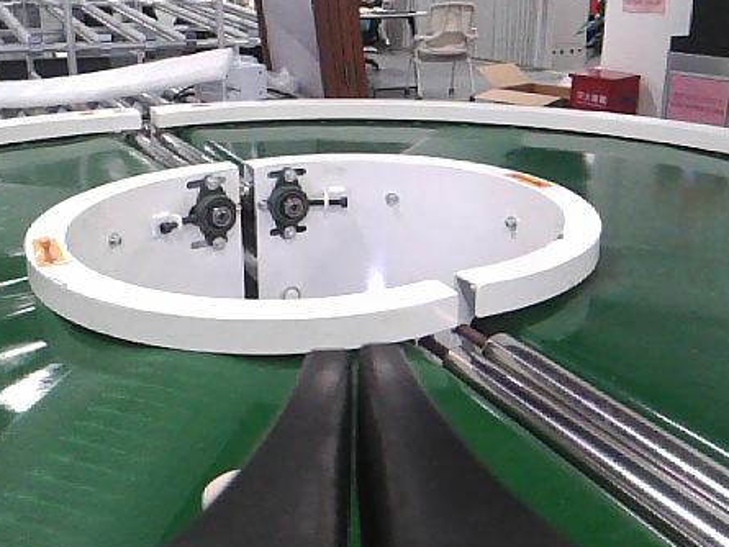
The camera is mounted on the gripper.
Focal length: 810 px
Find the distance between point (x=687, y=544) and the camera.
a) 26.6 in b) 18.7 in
b
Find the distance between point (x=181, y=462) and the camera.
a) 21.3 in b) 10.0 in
a
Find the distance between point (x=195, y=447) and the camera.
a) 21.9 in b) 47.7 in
a
